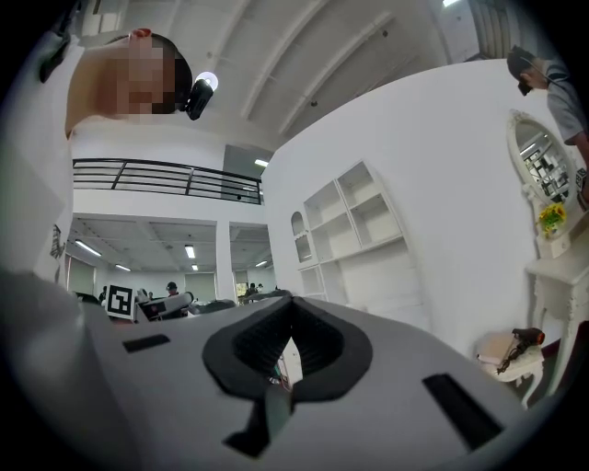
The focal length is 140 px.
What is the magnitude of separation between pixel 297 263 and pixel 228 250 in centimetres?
135.9

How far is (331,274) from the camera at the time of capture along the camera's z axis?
1217 millimetres

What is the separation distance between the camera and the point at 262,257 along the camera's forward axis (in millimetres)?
5936

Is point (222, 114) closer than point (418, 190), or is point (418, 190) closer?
point (418, 190)

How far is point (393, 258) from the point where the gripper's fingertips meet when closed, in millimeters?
1159

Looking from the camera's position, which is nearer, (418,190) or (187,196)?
(418,190)

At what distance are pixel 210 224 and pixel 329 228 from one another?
2.196m

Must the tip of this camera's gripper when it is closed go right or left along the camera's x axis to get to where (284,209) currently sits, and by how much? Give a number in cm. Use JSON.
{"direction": "left", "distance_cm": 13.7}

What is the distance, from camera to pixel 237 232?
9.714 feet

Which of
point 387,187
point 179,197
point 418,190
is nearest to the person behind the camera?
point 418,190

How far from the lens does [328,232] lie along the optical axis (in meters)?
1.406

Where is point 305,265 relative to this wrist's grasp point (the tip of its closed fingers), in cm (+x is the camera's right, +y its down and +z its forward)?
(11.5, 27.7, 119.1)

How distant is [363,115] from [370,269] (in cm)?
153.5

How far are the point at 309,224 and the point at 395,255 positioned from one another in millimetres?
786

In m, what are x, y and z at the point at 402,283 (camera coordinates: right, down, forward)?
(0.824, 0.402, 0.855)

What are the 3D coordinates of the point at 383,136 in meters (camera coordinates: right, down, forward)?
(0.800, -0.844, 0.972)

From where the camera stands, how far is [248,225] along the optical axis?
2649 mm

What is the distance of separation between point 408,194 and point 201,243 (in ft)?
13.732

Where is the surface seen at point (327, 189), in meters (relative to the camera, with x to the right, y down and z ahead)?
(0.310, -0.389, 1.241)

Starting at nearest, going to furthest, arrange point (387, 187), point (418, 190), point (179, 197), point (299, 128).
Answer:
point (418, 190) → point (387, 187) → point (179, 197) → point (299, 128)

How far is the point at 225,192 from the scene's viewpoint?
269.9cm

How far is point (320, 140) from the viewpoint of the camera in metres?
1.614

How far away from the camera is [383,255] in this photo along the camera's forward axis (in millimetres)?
1011

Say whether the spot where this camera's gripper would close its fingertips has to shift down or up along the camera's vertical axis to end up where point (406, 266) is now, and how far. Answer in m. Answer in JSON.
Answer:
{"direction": "down", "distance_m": 0.212}

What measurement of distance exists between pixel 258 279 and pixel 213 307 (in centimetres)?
575.8

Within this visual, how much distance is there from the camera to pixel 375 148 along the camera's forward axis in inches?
41.29

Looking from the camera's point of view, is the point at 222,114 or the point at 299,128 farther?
the point at 299,128
